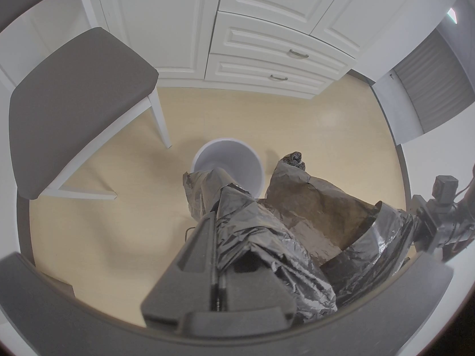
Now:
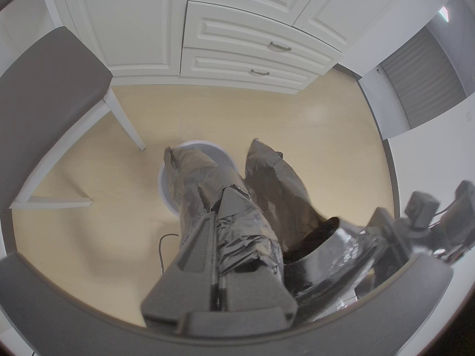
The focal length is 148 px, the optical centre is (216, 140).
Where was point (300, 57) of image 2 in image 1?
[316, 63]
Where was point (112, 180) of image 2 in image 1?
[138, 175]
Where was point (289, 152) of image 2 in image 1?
[305, 155]
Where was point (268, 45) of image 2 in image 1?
[287, 52]
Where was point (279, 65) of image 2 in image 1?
[296, 70]
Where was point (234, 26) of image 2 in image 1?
[257, 34]
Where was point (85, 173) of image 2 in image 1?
[110, 168]
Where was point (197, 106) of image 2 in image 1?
[220, 109]
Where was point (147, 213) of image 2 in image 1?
[170, 208]
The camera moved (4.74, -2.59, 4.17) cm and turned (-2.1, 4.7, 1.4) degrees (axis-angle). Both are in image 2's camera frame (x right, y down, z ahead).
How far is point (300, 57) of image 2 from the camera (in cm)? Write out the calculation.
Match in image 1: (316, 63)
Lens distortion: too large to triangulate
Depth ≈ 59.6 cm
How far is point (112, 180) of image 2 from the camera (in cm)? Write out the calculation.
Match in image 1: (138, 175)
Lens distortion: too large to triangulate
Depth ≈ 52.8 cm
